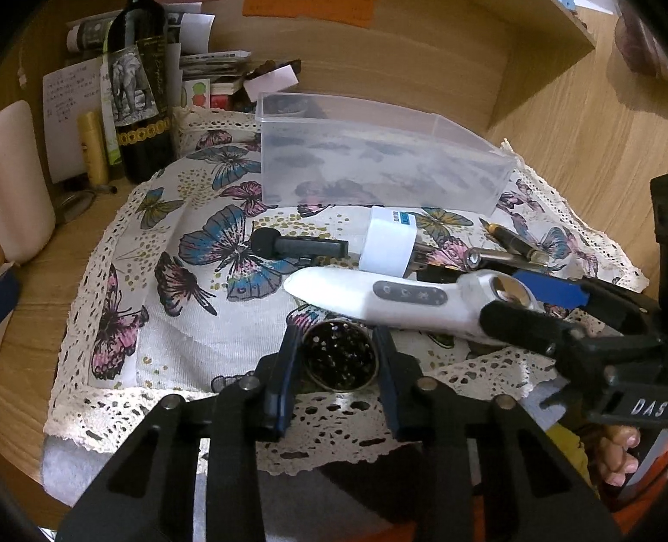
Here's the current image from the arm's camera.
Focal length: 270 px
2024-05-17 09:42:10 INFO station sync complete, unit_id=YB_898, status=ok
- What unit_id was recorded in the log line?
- YB_898
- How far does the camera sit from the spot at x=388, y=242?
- ~152 mm
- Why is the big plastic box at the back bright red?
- The plastic box isn't red; it is clear and see-through.
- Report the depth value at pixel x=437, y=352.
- ~133 mm
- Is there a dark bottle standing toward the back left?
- Yes, a dark bottle stands at the back left.
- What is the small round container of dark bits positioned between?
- It is between the two black gripper fingers.
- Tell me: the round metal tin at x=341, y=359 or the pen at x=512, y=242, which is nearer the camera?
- The round metal tin
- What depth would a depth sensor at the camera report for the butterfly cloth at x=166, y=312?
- ~115 mm
